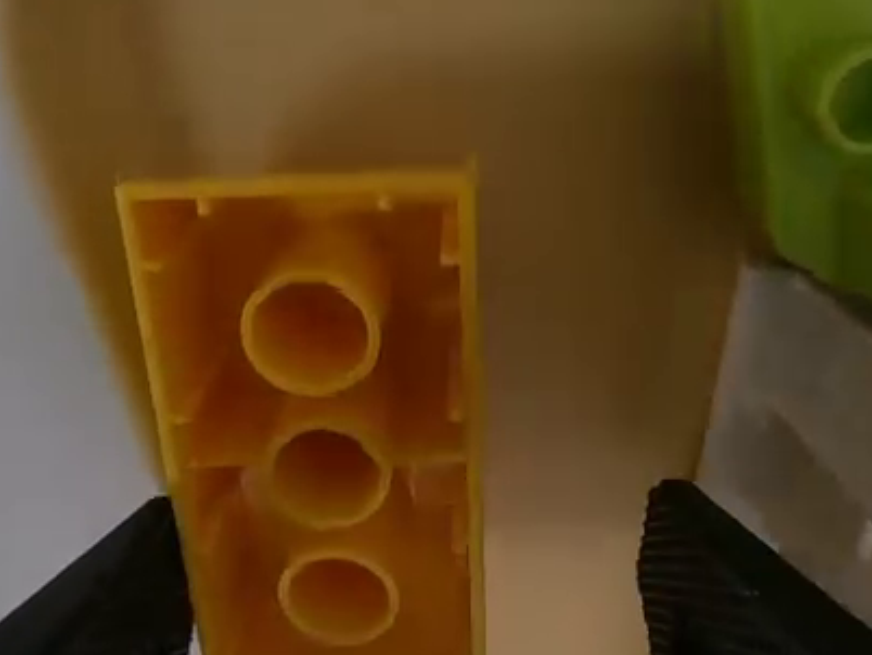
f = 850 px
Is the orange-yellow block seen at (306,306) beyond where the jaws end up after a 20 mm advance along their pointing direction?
No.
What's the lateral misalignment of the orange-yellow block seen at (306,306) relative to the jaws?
That's 12 mm to the left.
